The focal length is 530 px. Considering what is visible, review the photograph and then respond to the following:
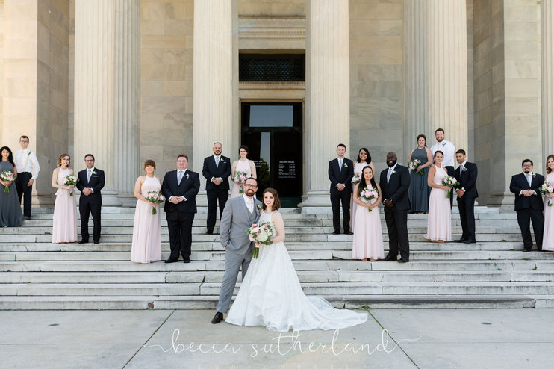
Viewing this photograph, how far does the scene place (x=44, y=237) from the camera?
13512 millimetres

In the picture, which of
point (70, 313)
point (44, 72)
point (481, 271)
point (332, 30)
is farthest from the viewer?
point (44, 72)

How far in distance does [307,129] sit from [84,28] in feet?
25.5

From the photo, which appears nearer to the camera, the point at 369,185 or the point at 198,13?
the point at 369,185

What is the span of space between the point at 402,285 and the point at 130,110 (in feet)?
36.1

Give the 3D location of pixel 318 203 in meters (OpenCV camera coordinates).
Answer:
(1.25, 0.57, 16.12)

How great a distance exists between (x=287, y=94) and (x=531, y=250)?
12.7m

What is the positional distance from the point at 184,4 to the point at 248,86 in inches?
172

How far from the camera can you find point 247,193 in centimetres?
869

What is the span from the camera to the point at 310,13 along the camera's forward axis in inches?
678

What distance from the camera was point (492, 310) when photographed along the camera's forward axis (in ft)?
32.0

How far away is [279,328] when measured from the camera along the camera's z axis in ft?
26.7

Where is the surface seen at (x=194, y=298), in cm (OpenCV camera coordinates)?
(-155, 214, 1007)

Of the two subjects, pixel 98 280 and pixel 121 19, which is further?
pixel 121 19

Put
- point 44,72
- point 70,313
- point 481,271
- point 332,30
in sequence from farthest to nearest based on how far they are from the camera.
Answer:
1. point 44,72
2. point 332,30
3. point 481,271
4. point 70,313

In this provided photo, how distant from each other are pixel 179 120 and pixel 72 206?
10.0 metres

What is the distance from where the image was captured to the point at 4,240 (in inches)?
533

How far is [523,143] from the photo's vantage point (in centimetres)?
2087

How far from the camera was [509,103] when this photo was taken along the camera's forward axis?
21.0 m

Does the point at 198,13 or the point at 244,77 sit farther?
the point at 244,77

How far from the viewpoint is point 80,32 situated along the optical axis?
54.6ft

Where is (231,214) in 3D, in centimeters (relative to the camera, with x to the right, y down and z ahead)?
(-75, 48, 872)

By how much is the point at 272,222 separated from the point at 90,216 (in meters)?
9.08
